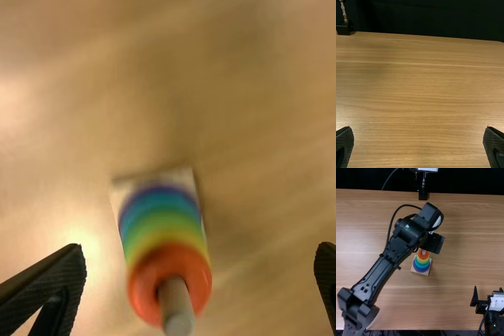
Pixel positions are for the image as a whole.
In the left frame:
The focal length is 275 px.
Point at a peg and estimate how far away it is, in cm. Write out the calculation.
Location: (176, 308)
Endpoints: (160, 309), (191, 305)
Apparent span = √((191 − 160)² + (309 − 305)²) = 31 px
True span ≈ 1.4 cm
Distance from the camera = focal length × true span ÷ apparent span = 275 × 1.4 ÷ 31 = 12.4 cm
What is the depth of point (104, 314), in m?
0.290
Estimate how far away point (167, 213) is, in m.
0.203
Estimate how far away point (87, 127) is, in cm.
27.2
